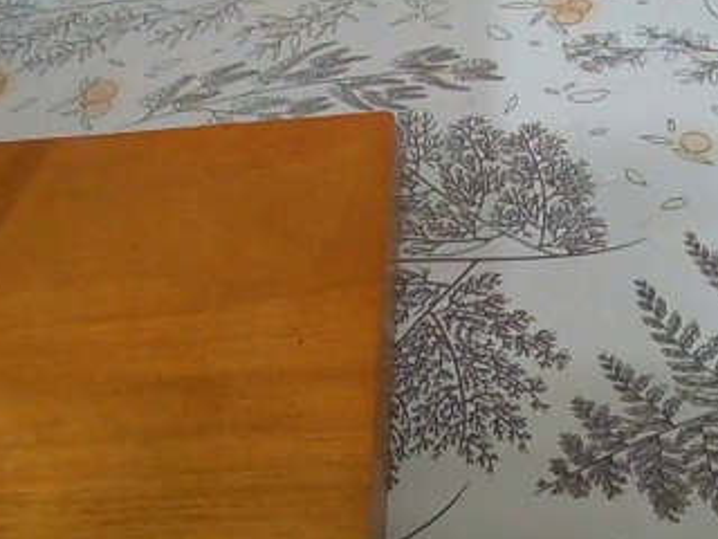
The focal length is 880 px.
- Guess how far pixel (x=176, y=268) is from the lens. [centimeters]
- Depth: 19.8 cm.
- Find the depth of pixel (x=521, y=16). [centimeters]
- 25.9 cm, roughly.
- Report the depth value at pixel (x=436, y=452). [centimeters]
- I'd estimate 17.9 cm.
